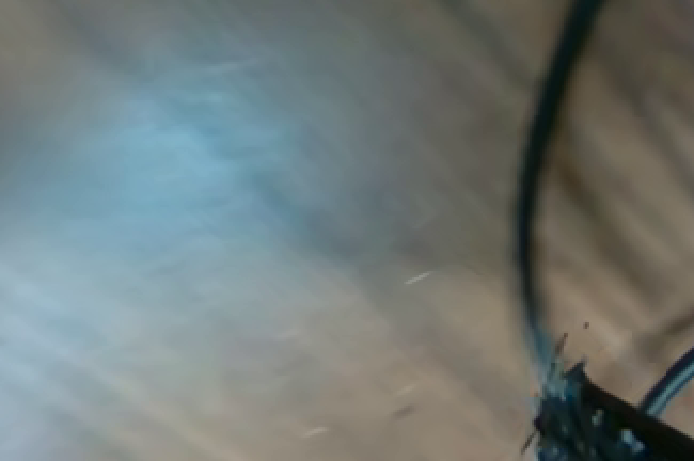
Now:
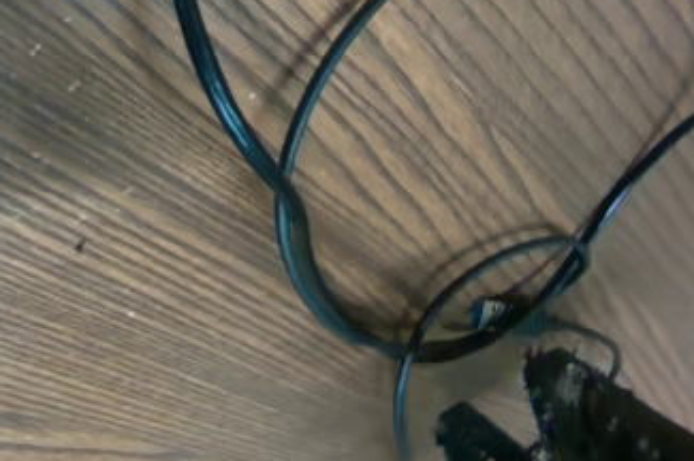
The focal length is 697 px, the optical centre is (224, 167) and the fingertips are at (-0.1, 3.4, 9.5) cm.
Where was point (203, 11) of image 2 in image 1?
[563, 234]
